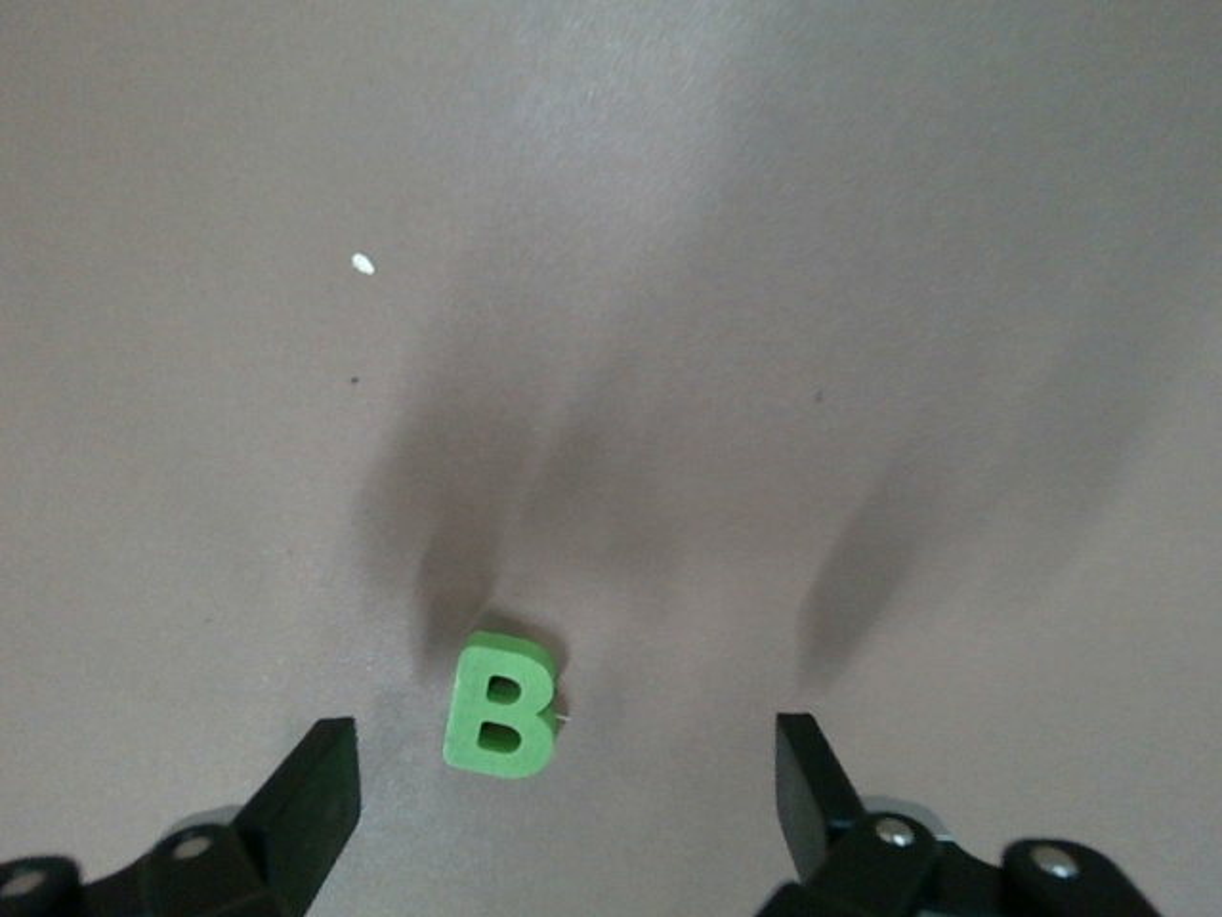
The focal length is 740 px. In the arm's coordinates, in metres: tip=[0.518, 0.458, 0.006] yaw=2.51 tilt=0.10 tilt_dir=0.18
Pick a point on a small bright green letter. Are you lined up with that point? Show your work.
Small bright green letter: pixel (503, 721)
Going straight down, the gripper lands at: (572, 705)
Offset right in the picture ≈ -0.015 m
Offset up in the picture ≈ 0.000 m
Picture right, in the arm's axes = (cos(yaw), sin(yaw)) = (cos(2.51), sin(2.51)) = (-0.807, 0.590)
Picture up, in the arm's axes = (-sin(yaw), cos(yaw)) = (-0.590, -0.807)
Move = offset right × picture right + offset up × picture up = -0.015 × (-0.807, 0.590) + 0.000 × (-0.590, -0.807) = (0.012, -0.009) m
New position = tip + move = (0.518, 0.458) + (0.012, -0.009) = (0.530, 0.449) m
Distance to move = √(0.012² + (-0.009)²) = 0.015 m
Lined up (within 0.02 m)? 0.015 < 0.02, so yes
